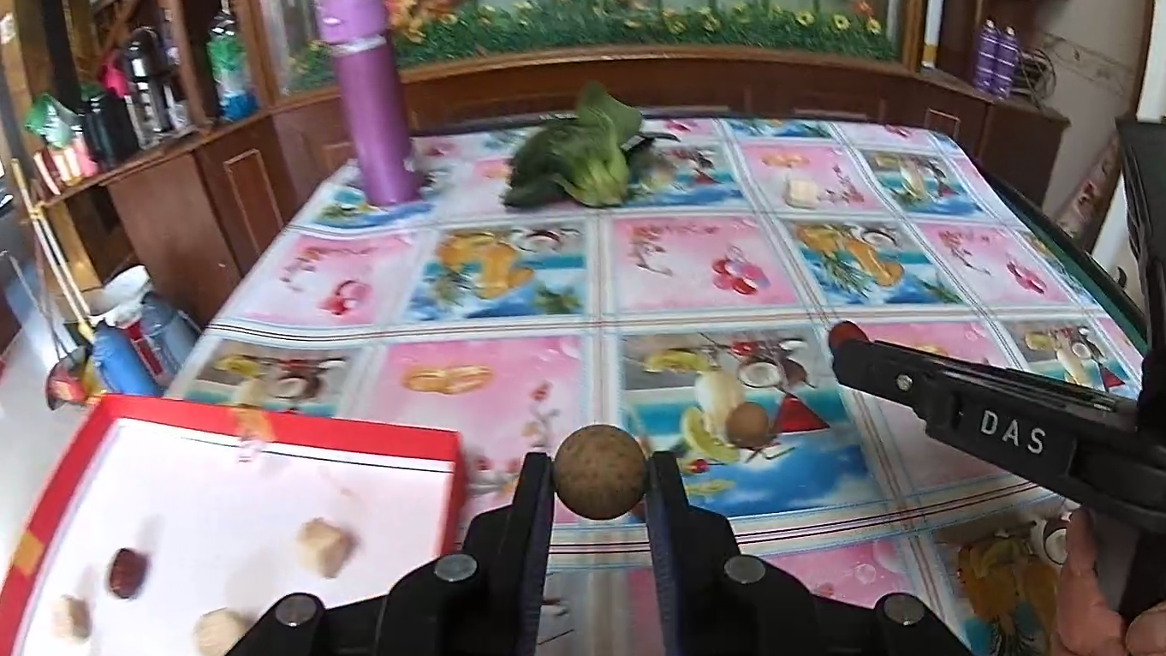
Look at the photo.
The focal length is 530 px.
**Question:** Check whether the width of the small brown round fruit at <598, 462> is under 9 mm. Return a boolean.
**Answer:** False

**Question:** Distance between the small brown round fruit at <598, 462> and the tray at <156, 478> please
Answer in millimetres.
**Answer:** 284

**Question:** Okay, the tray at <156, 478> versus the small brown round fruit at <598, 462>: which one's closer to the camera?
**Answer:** small brown round fruit

